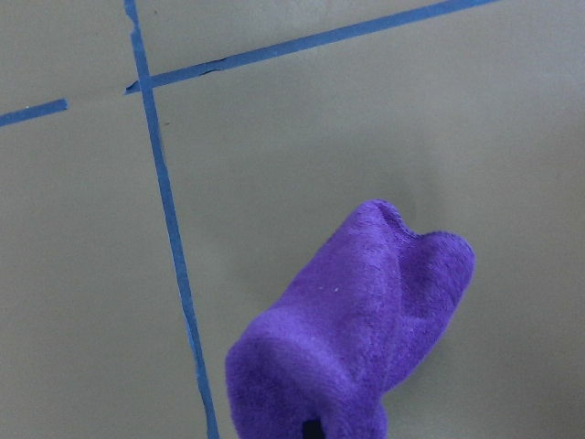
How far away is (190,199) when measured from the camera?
14.05 inches

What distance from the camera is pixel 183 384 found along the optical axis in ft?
1.168

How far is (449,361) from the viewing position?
0.338 metres

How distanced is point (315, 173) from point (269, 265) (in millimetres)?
86

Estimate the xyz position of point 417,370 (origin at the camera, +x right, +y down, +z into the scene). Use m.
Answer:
(0.099, 0.122, 0.339)

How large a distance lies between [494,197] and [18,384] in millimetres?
433

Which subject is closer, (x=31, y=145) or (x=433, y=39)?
(x=433, y=39)

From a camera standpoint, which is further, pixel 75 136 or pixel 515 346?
pixel 75 136

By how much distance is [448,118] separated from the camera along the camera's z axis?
13.35 inches

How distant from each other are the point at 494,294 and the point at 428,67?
7.44 inches

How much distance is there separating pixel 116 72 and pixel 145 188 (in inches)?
4.07

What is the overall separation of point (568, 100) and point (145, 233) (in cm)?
35.9

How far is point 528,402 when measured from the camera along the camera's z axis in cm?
33.2

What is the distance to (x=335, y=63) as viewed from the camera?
34.7 cm

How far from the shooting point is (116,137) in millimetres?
362

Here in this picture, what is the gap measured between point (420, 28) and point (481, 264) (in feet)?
0.642

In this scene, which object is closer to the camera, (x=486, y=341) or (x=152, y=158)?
(x=486, y=341)

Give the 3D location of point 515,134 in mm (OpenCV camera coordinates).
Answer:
(175, -66, 335)

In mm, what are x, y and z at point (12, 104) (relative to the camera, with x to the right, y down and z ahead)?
(-248, -100, 370)

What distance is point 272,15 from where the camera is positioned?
35.2 centimetres

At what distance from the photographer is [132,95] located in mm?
361
